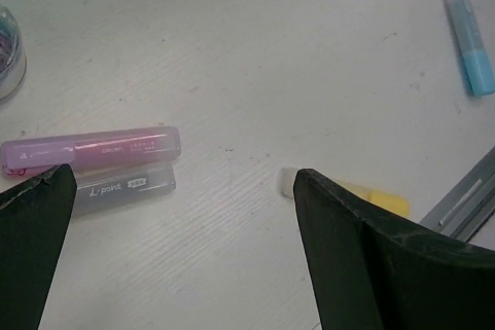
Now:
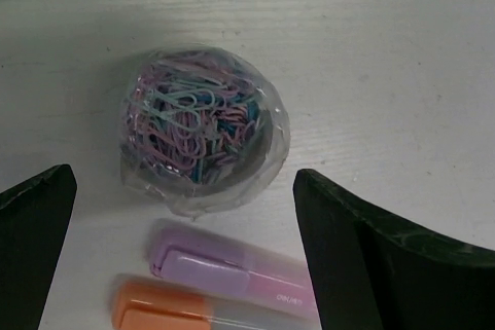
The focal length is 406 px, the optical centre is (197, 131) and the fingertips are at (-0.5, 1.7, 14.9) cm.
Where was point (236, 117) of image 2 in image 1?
out of view
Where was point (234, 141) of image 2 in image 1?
out of view
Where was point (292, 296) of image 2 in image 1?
[114, 147]
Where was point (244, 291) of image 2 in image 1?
[75, 157]
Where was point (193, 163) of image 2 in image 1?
out of view
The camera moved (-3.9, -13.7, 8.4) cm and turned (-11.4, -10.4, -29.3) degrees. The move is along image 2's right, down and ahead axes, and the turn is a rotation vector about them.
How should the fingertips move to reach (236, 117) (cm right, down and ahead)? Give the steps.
Match in image 1: out of view, so can't triangulate
Estimated depth ≈ 14.0 cm
Right of the camera = (x − centre x) × depth ÷ focal length = (236 − 197) × 14.0 ÷ 406 = 1.3 cm
Down from the camera = (y − centre y) × depth ÷ focal length = (117 − 131) × 14.0 ÷ 406 = -0.5 cm
From the fingertips = (right, down, depth) − fingertips = (1.3, -0.5, 14.0) − (-0.5, 1.7, 14.9) = (1.8, -2.2, -0.9) cm
Would closing now pinch that exact spot? no
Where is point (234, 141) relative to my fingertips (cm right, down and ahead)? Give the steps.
Match in image 1: out of view, so can't triangulate
Estimated depth ≈ 14.2 cm
Right of the camera = (x − centre x) × depth ÷ focal length = (234 − 197) × 14.2 ÷ 406 = 1.3 cm
Down from the camera = (y − centre y) × depth ÷ focal length = (141 − 131) × 14.2 ÷ 406 = 0.3 cm
From the fingertips = (right, down, depth) − fingertips = (1.3, 0.3, 14.2) − (-0.5, 1.7, 14.9) = (1.8, -1.4, -0.7) cm
Would closing now pinch that exact spot? maybe
